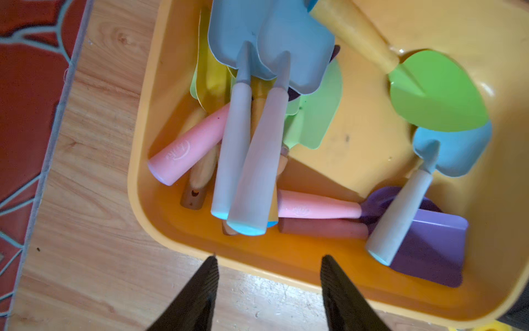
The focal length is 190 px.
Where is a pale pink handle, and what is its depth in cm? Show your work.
Pixel: (179, 156)
Edges: (186, 132), (203, 155)
Size in the image = sqrt((203 - 186)**2 + (155 - 132)**2) = 29 px
Physical size ~ 2.2 cm
Depth = focal length * physical size / size in the image = 190 * 2.2 / 29 = 14.4 cm
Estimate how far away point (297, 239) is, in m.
0.20
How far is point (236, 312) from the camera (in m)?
0.24
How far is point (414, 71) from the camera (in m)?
0.19
